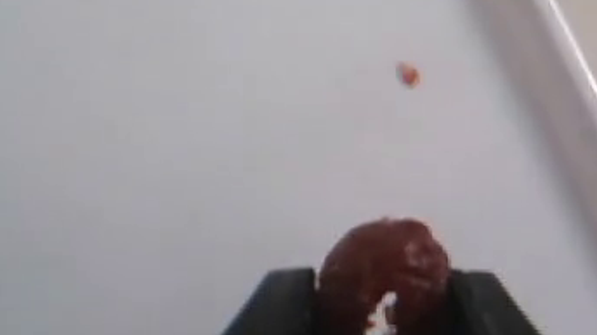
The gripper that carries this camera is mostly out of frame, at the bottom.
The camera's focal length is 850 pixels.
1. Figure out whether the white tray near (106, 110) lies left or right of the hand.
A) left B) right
A
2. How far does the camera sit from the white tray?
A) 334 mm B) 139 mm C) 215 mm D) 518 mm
C
